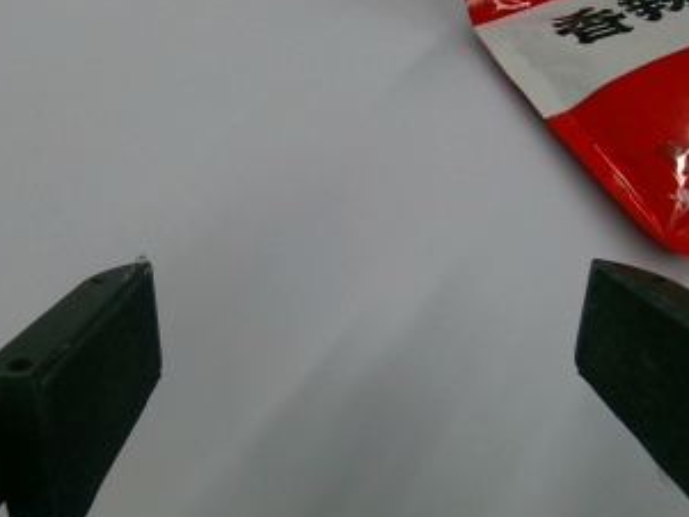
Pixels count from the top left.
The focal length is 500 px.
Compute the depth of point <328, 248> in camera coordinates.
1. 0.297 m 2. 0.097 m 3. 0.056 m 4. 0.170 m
4. 0.170 m
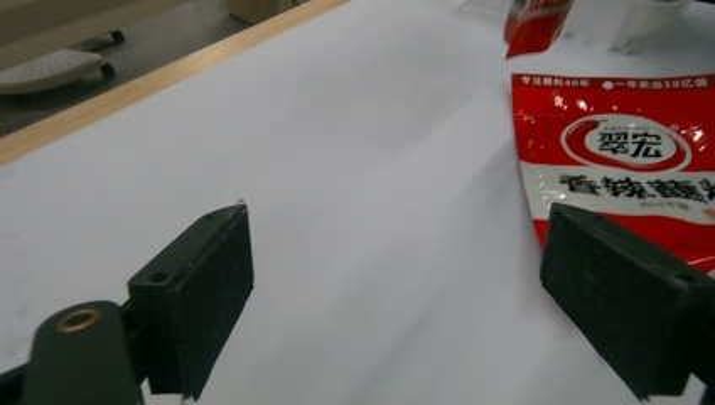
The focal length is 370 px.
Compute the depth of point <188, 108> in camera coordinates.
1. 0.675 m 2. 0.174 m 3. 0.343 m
3. 0.343 m
